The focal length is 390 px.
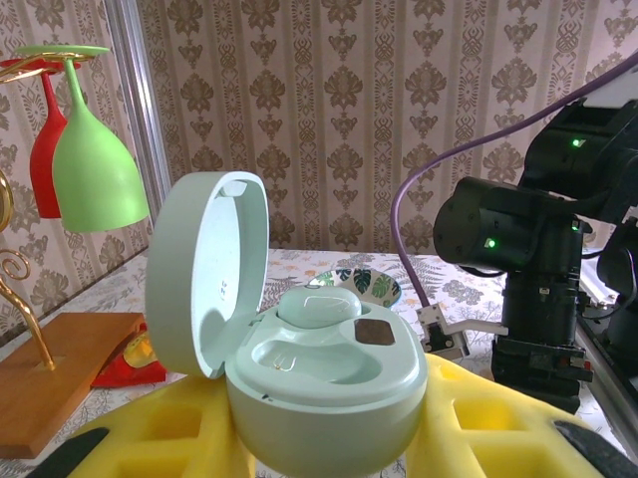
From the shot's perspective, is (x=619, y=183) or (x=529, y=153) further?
(x=529, y=153)

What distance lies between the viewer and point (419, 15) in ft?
2.044

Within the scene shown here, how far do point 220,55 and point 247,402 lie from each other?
2.490 feet

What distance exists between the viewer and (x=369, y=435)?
0.200ft

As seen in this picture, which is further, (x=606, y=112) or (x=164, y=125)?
(x=164, y=125)

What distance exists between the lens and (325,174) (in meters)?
0.752

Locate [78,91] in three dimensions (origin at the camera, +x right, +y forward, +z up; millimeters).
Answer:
(-234, 369, 143)

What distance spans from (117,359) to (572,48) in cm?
78.3

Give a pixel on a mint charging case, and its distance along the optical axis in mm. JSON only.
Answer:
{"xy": [323, 373], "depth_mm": 71}

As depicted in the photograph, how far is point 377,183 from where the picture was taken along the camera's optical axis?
2.419ft

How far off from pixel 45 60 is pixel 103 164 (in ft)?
0.334

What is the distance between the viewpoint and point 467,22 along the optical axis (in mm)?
614

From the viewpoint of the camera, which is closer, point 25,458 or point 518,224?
point 518,224

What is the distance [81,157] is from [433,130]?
542mm

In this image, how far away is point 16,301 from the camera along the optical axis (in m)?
0.407

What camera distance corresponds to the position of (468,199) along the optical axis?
0.987 ft

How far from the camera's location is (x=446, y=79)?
0.649 metres

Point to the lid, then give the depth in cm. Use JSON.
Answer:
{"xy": [204, 274], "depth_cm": 8.5}

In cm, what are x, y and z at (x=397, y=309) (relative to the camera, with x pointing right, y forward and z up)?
(10.6, 55.1, -9.9)
